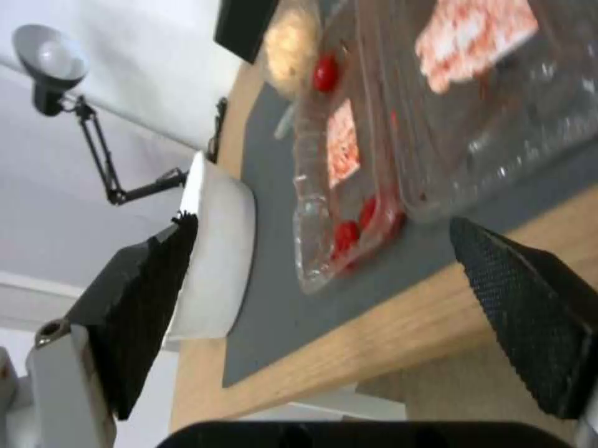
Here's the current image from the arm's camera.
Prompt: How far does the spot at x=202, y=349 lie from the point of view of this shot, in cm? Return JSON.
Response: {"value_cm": 61.5}

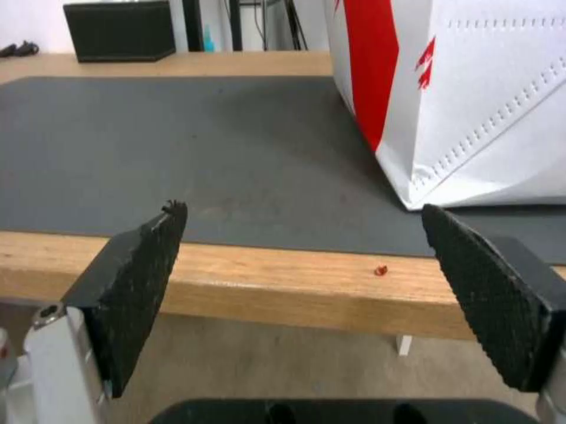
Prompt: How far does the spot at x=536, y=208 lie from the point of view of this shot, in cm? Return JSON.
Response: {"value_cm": 23.7}

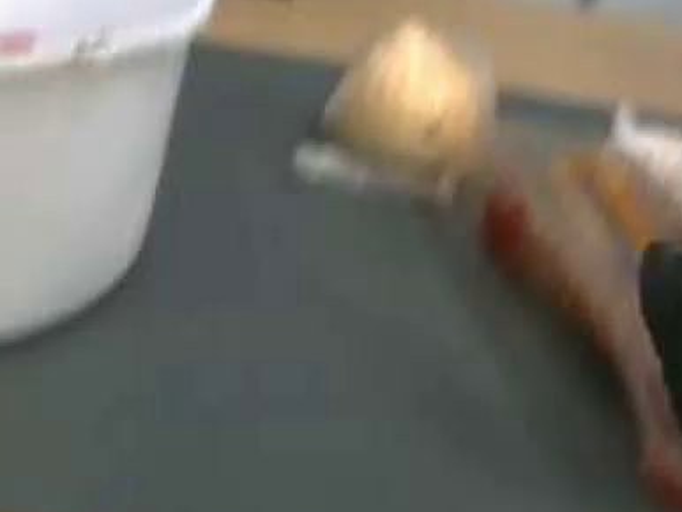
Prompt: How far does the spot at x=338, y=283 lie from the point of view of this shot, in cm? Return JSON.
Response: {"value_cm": 39.2}

